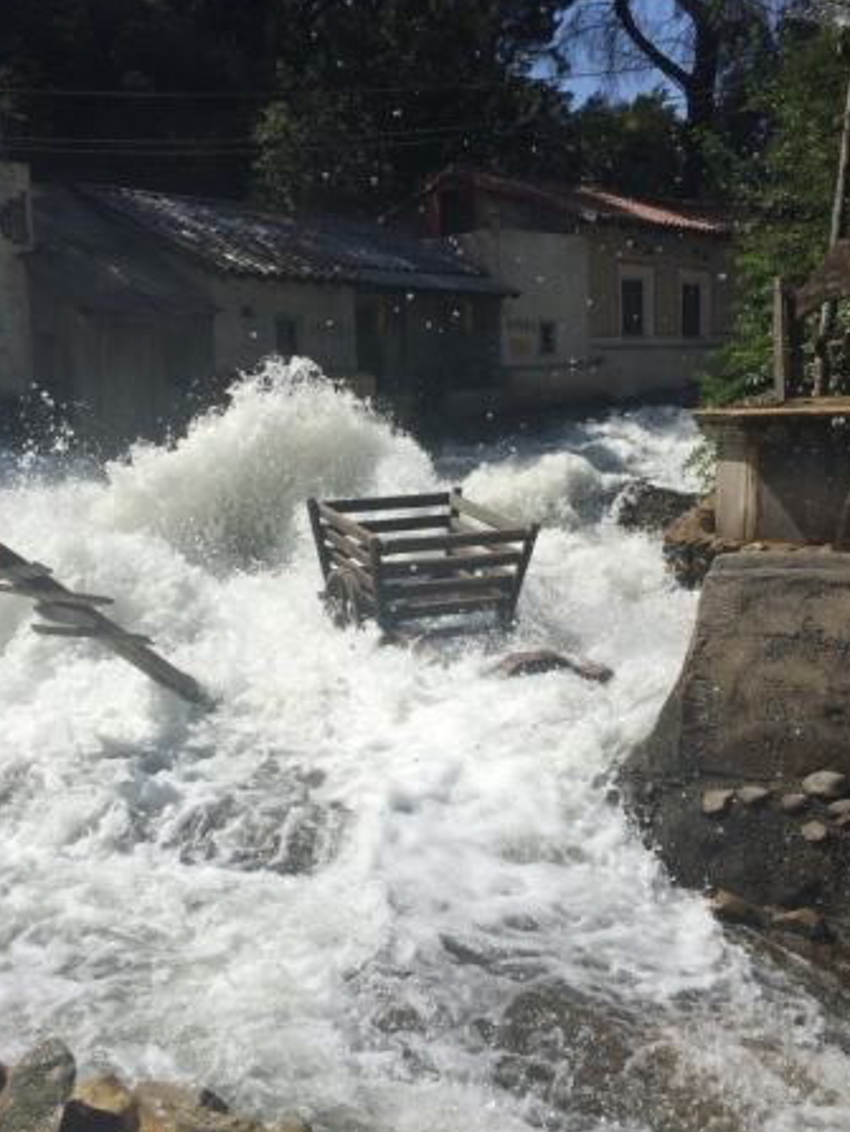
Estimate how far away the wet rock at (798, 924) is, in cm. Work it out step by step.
Opposite edges: (772, 916), (832, 934)
Physical size ~ 24.7 cm
Size in pixels = sqrt((832 - 772)**2 + (934 - 916)**2) = 63 px
Focal length ~ 1240 px
Depth = focal length * physical size / size in pixels = 1240 * 24.7 / 63 = 486.2 cm
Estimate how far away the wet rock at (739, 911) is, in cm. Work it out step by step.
Opposite edges: (709, 904), (762, 921)
Physical size ~ 22.6 cm
Size in pixels = sqrt((762 - 709)**2 + (921 - 904)**2) = 56 px
Depth = focal length * physical size / size in pixels = 1240 * 22.6 / 56 = 500.4 cm
